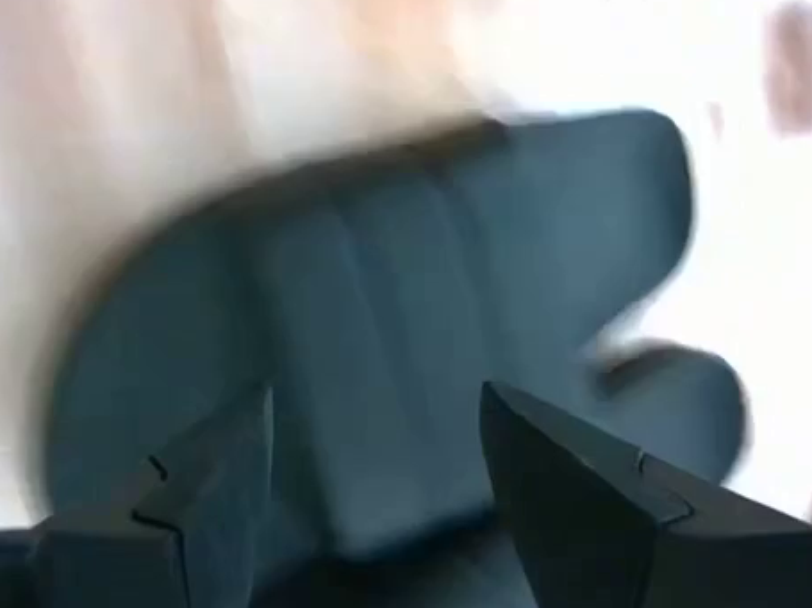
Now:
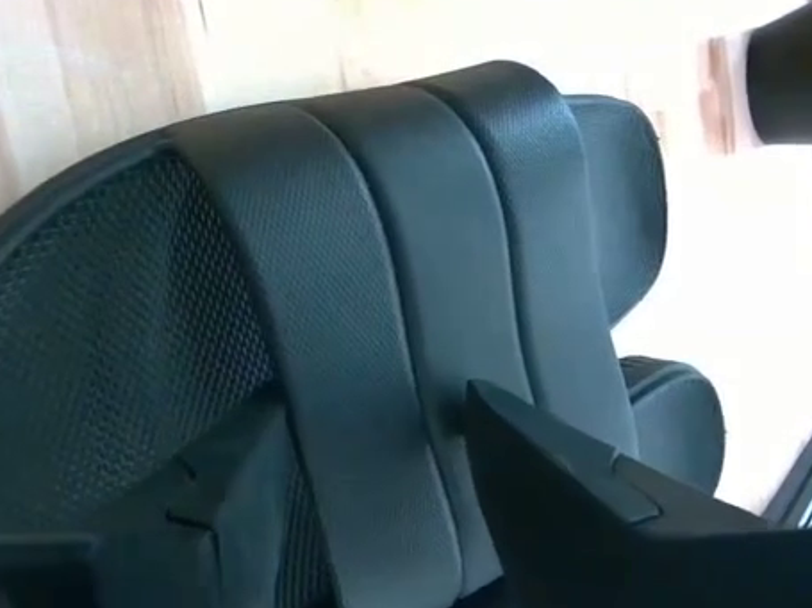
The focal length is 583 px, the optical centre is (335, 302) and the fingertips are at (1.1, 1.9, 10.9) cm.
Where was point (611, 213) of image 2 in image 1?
[624, 210]
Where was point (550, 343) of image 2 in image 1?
[529, 339]
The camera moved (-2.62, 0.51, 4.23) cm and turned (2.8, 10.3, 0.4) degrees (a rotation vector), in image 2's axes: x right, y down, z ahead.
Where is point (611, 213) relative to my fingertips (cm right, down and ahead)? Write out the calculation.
Match in image 1: (624, 210)
Lens distortion: small
Without the rotation = (624, 210) rotated by (-2.8, -10.3, -0.4) degrees = (501, 243)
Parallax in x = 501 − 611 = -110 px
Pixels from centre = 501 − 335 = 166 px
Depth = (focal length × move right − pixels from centre × move ahead) / parallax = (583 × (-2.62) − 166 × 4.23) / (-110) = (-1527.46 − 702.18) / (-110) = -2229.64 / (-110) = 20.3 cm
Right of the camera = (x − centre x) × depth / focal length = (611 − 335) × 20.3 / 583 = 9.6 cm
Down from the camera = (y − centre y) × depth / focal length = (213 − 302) × 20.3 / 583 = -3.1 cm
Offset = (right, down, depth) − fingertips = (9.6, -3.1, 20.3) − (1.1, 1.9, 10.9) = (8.5, -5.0, 9.4) cm
If I closed now, would that point be between the fingertips? no
